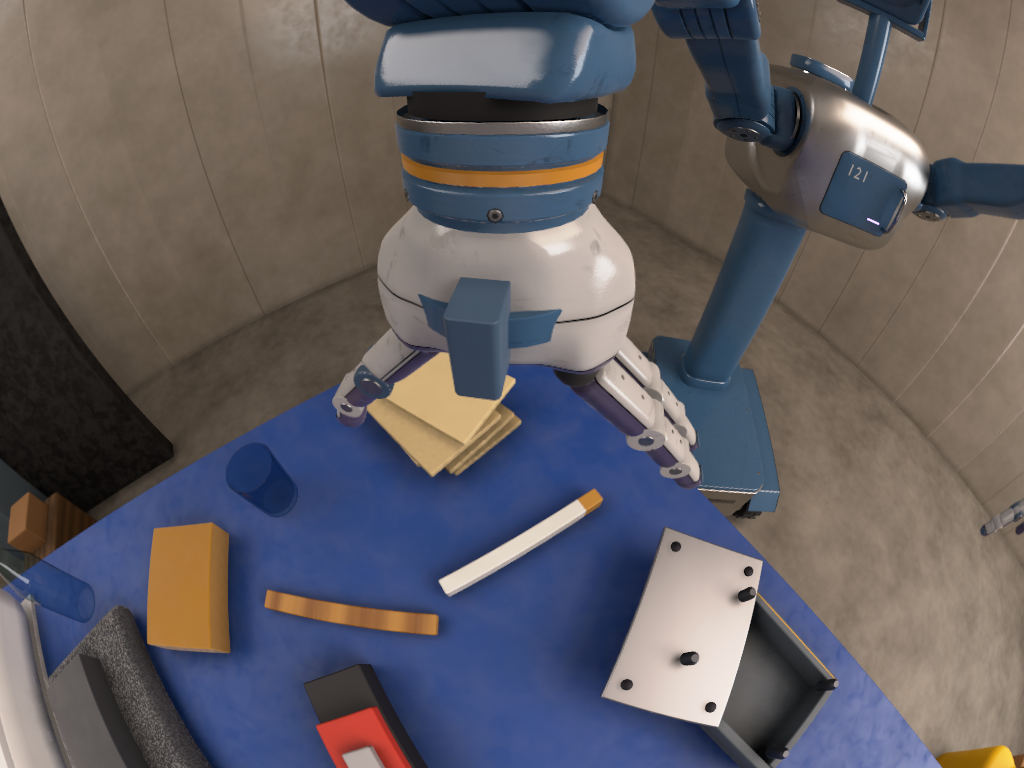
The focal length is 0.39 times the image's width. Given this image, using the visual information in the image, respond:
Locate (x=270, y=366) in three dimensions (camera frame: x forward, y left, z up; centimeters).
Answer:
(154.3, 107.8, 7.8)

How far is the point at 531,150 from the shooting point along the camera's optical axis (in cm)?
7.7

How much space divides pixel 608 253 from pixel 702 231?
2.486 m

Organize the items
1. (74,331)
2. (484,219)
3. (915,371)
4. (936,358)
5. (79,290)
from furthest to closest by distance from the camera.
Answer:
(915,371) > (936,358) > (79,290) > (74,331) > (484,219)

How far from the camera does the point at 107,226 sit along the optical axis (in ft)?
3.090

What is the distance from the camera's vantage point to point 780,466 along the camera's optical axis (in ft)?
4.070

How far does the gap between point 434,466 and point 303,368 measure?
1.423 m

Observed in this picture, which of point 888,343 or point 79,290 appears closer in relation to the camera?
point 79,290

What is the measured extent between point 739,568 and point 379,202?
2.045 meters

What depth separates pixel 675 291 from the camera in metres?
1.901

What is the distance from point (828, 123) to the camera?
13.88 inches

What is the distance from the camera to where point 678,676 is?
0.241 meters

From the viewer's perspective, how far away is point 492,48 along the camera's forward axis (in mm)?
64

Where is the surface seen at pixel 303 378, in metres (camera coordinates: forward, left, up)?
(1.499, 0.871, 0.023)

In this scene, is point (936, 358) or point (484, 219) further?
point (936, 358)

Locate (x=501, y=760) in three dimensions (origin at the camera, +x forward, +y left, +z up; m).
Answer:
(0.230, 0.009, -0.322)

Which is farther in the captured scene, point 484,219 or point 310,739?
point 310,739

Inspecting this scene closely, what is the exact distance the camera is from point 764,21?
105.3 centimetres

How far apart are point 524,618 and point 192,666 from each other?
1.212ft

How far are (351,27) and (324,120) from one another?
447mm

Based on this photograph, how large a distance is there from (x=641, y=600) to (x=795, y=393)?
1.667 m

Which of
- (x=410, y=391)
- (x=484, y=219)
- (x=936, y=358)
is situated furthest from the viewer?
(x=936, y=358)

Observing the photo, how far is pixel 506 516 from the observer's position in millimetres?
387
